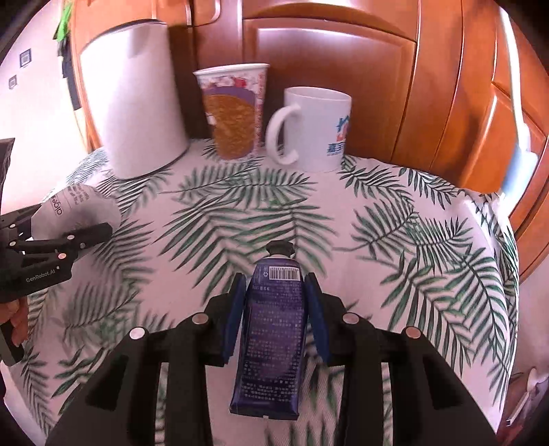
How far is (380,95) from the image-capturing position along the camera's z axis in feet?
0.732

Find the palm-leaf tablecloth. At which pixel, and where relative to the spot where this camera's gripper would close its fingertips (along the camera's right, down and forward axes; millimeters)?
[395, 213], offset (130, -52, 69)

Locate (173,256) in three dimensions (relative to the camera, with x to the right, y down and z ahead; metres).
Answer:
(-0.087, 0.025, 0.172)

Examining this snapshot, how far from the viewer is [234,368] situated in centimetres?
11.2

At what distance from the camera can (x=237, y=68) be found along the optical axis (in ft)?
0.570

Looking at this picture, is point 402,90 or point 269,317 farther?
point 402,90

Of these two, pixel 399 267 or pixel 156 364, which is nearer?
pixel 156 364

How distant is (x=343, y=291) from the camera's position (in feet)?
0.477

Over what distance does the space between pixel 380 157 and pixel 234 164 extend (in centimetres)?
22.4

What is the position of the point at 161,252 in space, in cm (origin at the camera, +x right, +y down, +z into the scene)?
(-10.1, 2.2, 17.5)

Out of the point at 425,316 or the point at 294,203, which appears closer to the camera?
the point at 425,316

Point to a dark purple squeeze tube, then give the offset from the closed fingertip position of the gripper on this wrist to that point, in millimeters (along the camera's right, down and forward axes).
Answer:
(271, 333), offset (-1, 15, -34)

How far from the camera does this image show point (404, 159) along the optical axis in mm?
280

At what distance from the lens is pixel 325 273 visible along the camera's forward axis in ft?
0.522

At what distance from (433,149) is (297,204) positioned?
0.257 meters

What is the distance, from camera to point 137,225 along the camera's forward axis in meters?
0.198

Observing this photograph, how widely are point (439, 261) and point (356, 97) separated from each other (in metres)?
0.233

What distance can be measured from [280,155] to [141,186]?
192mm

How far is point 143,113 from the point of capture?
0.685 ft
